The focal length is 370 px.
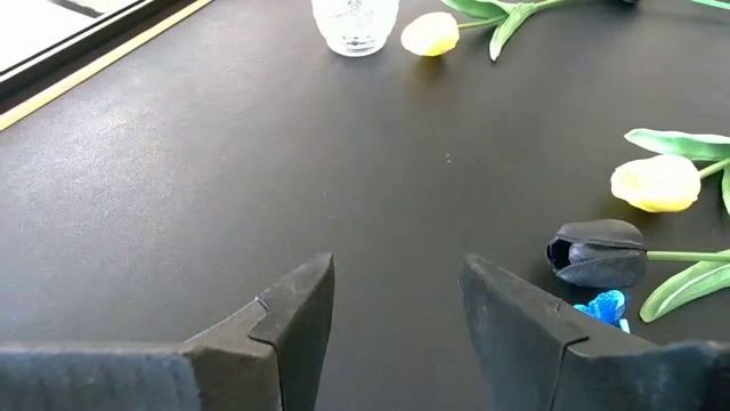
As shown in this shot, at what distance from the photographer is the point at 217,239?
0.690 ft

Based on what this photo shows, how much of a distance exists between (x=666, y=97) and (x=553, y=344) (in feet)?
1.038

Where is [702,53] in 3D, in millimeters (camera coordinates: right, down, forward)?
(290, -135, 317)

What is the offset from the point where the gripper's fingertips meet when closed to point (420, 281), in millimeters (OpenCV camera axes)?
(17, 19, 83)

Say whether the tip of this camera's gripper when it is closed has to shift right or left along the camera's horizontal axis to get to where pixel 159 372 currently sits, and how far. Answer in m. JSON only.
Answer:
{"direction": "left", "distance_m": 0.030}

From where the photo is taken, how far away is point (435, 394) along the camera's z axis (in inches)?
6.32

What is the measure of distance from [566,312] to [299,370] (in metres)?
0.052

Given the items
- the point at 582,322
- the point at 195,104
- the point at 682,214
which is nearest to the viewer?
the point at 582,322

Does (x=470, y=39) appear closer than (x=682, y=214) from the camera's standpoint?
No

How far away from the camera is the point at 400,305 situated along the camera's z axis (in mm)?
185

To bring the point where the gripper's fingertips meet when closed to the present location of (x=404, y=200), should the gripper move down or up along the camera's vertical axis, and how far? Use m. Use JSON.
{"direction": "up", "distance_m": 0.024}

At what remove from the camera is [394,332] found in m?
0.177

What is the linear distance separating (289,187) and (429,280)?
0.339 feet

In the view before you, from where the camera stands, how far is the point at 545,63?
0.311m

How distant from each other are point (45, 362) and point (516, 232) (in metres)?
0.210

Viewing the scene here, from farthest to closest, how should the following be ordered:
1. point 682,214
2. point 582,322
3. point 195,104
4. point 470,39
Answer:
point 470,39, point 195,104, point 682,214, point 582,322

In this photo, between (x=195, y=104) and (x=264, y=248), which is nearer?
(x=264, y=248)

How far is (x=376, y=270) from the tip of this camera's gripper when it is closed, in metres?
0.088

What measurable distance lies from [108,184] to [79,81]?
136mm

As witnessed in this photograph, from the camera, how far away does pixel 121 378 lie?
0.115ft

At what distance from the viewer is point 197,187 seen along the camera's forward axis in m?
0.233

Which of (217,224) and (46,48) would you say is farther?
(46,48)

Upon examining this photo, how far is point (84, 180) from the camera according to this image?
0.784 feet

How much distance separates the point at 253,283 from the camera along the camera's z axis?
0.193m

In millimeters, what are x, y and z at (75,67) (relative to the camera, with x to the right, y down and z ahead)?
(-251, -121, 315)

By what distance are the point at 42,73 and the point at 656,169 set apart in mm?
449

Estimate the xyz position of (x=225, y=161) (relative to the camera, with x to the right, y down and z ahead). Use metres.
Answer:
(-0.095, -0.032, 0.247)
